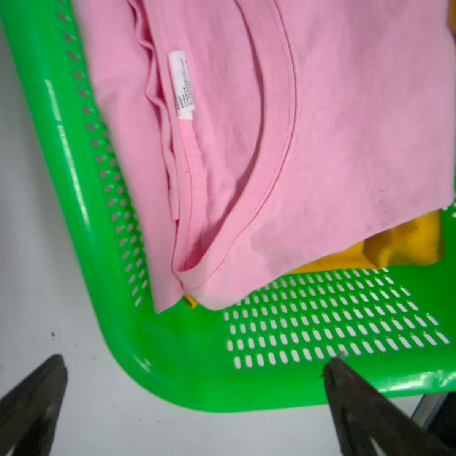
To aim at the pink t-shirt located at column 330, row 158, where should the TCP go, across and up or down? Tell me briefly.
8.4 cm right and 4.9 cm up, roughly.
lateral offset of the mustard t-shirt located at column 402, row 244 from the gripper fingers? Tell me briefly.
14.8 cm right, approximately.
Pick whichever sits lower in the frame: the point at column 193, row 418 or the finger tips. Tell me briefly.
The point at column 193, row 418 is lower in the frame.
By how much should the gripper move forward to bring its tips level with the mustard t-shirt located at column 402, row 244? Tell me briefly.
Looks like 9.7 cm.
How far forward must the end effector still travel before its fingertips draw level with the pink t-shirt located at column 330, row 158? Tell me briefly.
About 10.0 cm.
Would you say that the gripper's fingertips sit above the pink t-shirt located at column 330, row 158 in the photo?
No.
